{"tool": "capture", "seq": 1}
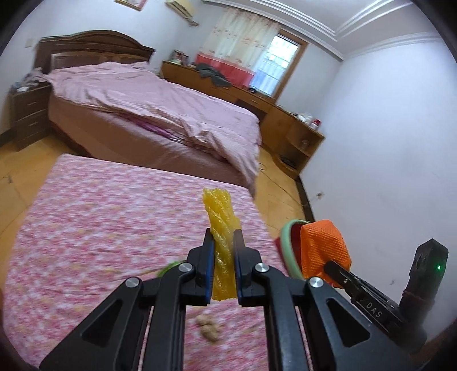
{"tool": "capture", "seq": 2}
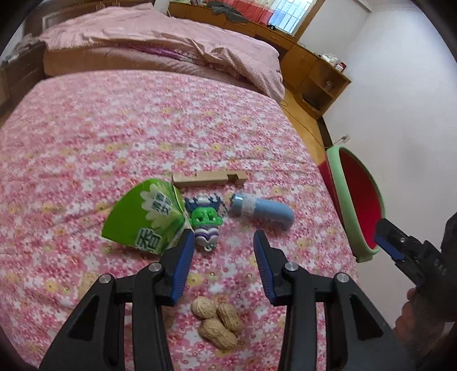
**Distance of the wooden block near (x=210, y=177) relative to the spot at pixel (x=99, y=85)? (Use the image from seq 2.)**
0.25 meters

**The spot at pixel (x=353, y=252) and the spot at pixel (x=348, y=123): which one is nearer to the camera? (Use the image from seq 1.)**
the spot at pixel (x=353, y=252)

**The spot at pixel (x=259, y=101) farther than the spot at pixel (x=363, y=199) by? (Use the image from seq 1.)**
1.74 meters

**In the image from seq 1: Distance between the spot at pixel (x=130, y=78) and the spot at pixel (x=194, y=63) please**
1.84 meters

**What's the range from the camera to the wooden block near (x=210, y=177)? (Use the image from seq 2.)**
0.16 meters

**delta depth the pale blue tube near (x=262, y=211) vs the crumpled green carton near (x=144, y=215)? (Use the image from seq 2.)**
0.05 meters

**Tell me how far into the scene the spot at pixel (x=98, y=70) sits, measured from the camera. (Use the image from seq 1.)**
1.15 meters

